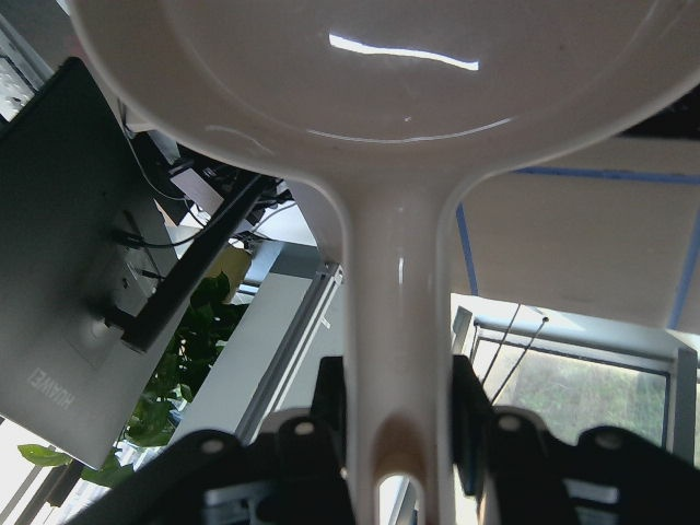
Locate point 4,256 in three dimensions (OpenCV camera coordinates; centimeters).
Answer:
(-33.7, -0.4, 48.5)

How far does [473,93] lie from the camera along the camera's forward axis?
0.189 m

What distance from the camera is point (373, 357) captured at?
5.42 inches

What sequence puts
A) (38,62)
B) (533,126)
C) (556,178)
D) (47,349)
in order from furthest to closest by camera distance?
(38,62) > (47,349) > (556,178) > (533,126)

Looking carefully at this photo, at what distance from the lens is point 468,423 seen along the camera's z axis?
0.123 metres

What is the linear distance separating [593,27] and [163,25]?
0.477ft

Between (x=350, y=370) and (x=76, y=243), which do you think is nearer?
(x=350, y=370)

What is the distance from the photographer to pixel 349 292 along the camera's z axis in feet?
0.465

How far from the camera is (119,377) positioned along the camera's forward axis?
746 millimetres

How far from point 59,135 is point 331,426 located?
1.728 feet

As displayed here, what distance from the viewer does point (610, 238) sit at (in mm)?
555

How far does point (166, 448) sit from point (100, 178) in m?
0.590

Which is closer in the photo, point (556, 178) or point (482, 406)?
point (482, 406)

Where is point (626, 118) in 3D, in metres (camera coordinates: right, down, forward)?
(0.077, -0.041, 0.147)

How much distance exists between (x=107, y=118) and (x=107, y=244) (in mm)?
160

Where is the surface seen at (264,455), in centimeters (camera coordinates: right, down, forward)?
(-2.0, 4.0, 10.5)

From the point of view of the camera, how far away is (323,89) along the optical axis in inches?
7.69

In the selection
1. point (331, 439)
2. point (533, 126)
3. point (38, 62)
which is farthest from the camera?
point (38, 62)

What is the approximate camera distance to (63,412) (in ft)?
2.054

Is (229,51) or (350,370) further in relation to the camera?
(229,51)

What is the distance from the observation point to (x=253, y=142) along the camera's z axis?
168 mm

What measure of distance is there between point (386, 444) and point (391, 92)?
12.7 cm

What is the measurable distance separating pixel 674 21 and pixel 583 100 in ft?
0.108
